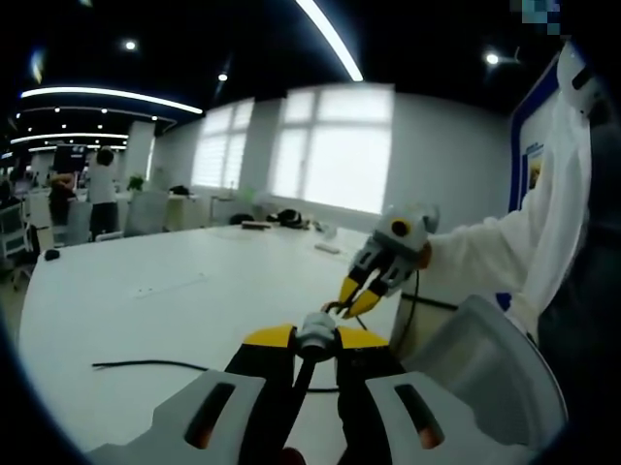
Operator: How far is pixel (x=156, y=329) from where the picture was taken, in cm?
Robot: 31 cm
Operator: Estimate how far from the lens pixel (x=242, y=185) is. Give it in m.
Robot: 3.12 m
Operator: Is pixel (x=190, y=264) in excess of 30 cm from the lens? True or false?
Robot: true
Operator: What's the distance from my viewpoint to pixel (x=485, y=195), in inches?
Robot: 68 in
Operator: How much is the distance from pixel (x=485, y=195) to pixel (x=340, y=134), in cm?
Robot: 196 cm
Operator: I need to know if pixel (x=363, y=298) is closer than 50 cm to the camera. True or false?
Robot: true
